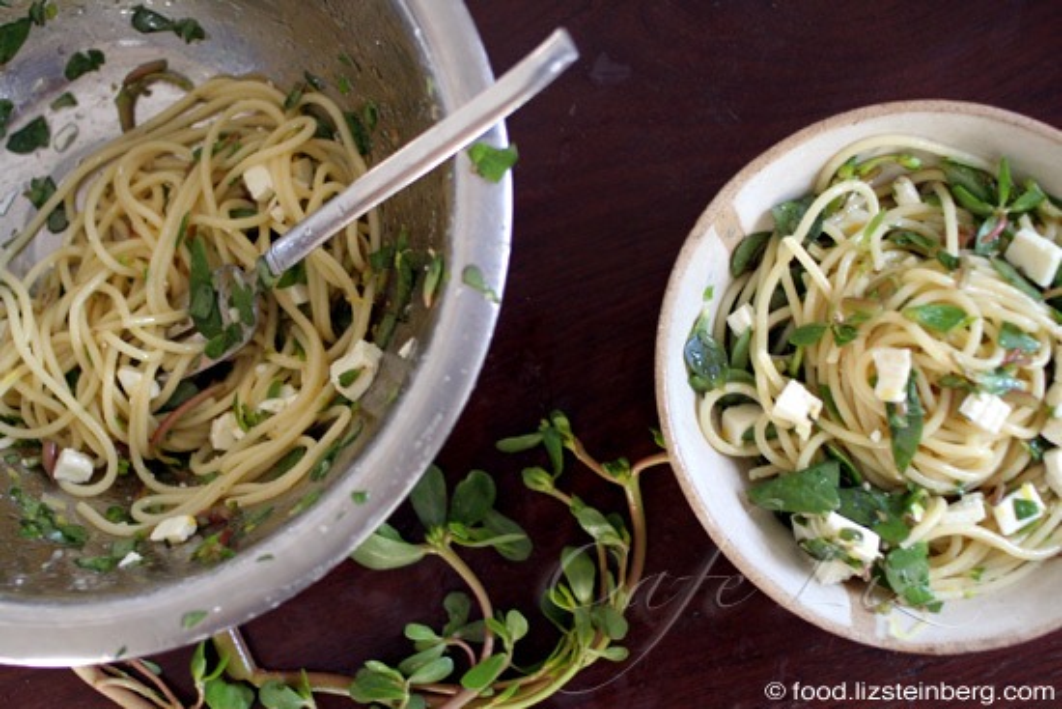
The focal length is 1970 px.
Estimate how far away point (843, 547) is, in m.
0.590
